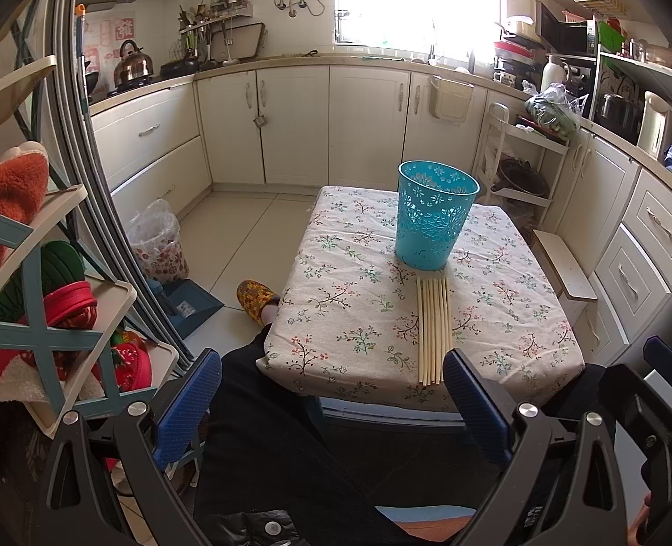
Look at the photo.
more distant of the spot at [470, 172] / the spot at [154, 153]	The spot at [470, 172].
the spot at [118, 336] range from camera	40 centimetres.
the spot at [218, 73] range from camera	103 centimetres.
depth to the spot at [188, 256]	114 centimetres.
